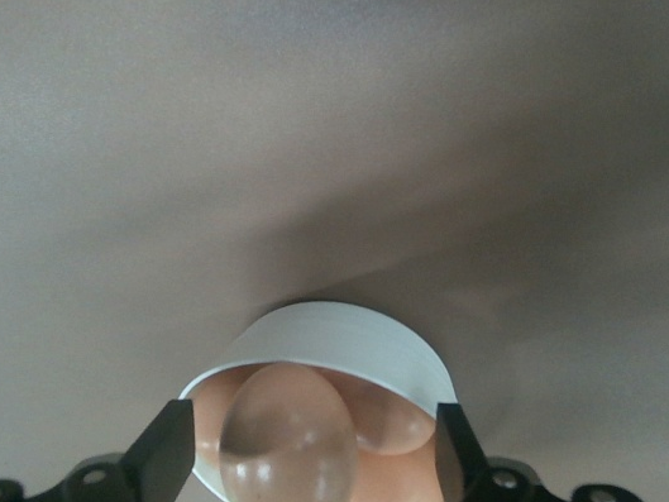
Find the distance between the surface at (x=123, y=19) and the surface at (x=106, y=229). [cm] 8.7cm
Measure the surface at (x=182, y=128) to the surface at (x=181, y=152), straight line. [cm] 0.9cm
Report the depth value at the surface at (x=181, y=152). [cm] 17.6cm
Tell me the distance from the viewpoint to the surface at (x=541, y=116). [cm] 14.1cm
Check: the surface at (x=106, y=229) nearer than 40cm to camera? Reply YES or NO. YES
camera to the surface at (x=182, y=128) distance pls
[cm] 17.1cm
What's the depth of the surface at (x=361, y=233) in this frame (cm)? 17.8cm
